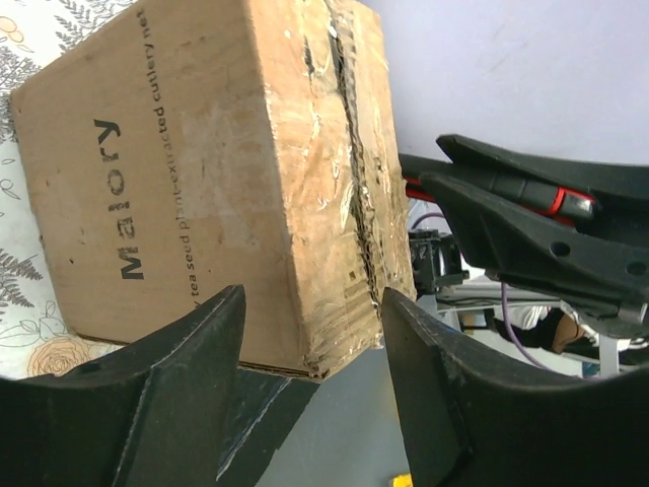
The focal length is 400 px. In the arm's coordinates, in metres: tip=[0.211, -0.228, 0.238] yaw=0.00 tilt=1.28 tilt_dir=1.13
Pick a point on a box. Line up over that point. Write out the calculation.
Box: at (208, 146)
Spot straight below the gripper: (270, 296)
Offset right in the picture ≈ -0.025 m
Offset up in the picture ≈ 0.058 m
Picture right, in the arm's axes = (cos(yaw), sin(yaw)) = (cos(0.00), sin(0.00)) = (1.000, 0.000)
Picture up, in the arm's axes = (-sin(yaw), cos(yaw)) = (0.000, 1.000)
Move = offset right × picture right + offset up × picture up = -0.025 × (1.000, 0.000) + 0.058 × (0.000, 1.000) = (-0.025, 0.058) m
New position = tip + move = (0.211, -0.228) + (-0.025, 0.058) = (0.186, -0.170) m
Distance to move = √((-0.025)² + 0.058²) = 0.063 m
Lined up to begin with (within 0.02 m)? 0.063 ≥ 0.02, so no
